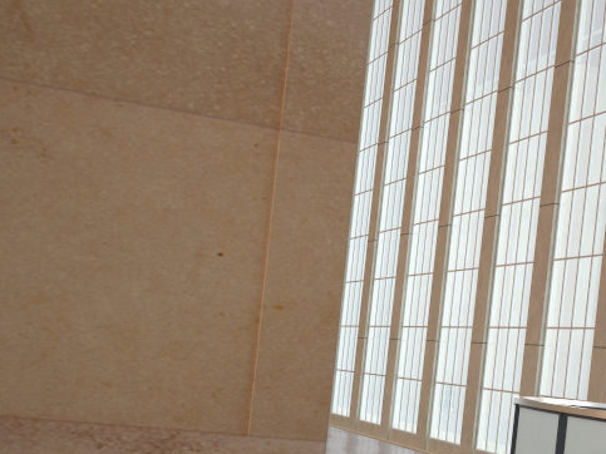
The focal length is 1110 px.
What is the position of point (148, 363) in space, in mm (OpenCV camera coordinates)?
(-1000, 886, 7301)

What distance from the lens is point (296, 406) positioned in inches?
296

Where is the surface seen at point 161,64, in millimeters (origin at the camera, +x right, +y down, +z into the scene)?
(-896, -1024, 7490)

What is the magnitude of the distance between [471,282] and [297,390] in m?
24.4

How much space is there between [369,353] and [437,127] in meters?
8.45

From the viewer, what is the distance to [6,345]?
7074mm

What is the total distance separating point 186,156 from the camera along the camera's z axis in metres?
7.48

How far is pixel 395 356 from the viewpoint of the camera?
118 feet

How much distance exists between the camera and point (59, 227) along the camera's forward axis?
7226 mm

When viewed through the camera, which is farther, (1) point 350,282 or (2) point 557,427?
(1) point 350,282

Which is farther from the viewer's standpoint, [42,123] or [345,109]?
[345,109]

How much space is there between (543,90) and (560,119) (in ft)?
5.31

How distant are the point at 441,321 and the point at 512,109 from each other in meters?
6.71

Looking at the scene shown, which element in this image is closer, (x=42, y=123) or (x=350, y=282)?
(x=42, y=123)

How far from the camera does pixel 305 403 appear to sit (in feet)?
24.7

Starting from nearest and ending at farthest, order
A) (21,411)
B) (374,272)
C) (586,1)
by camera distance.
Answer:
(21,411)
(586,1)
(374,272)

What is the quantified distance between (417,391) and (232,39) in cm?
2758

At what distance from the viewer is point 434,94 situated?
36.5 meters

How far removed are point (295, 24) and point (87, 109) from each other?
4.92ft

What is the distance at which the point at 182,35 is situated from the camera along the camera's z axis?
755 cm

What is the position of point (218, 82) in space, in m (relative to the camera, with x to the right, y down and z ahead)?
(-0.54, -0.93, 7.59)

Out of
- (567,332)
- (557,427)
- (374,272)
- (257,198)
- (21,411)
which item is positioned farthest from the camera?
(374,272)

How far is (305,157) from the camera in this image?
7.68m
